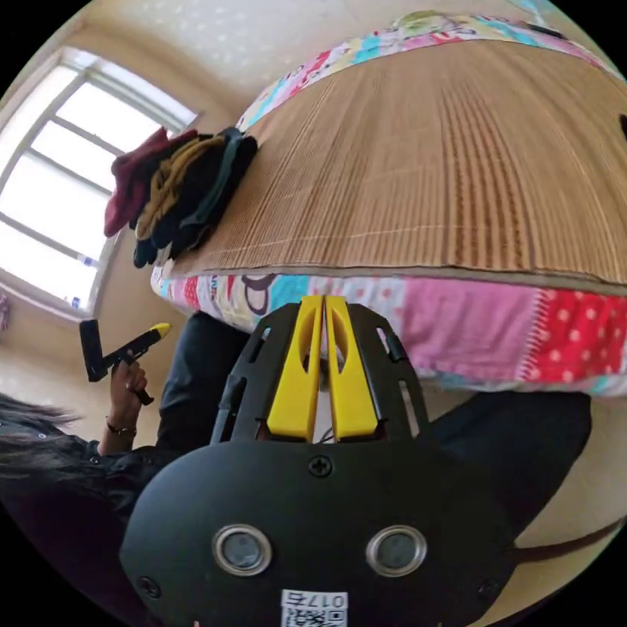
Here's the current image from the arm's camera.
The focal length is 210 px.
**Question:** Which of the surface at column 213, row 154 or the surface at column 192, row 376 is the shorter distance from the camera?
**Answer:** surface at column 192, row 376

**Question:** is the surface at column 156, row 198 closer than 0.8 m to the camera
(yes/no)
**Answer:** yes

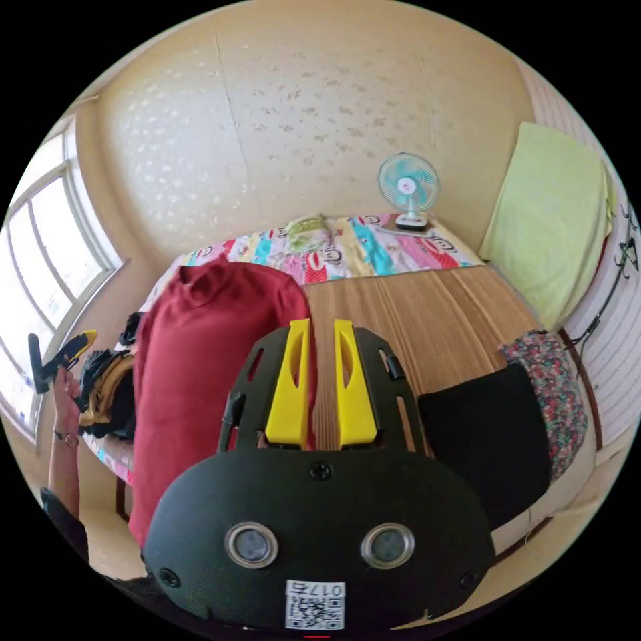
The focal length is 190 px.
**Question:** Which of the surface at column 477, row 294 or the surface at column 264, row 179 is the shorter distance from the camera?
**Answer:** surface at column 477, row 294

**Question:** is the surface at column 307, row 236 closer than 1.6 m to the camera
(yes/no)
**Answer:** yes

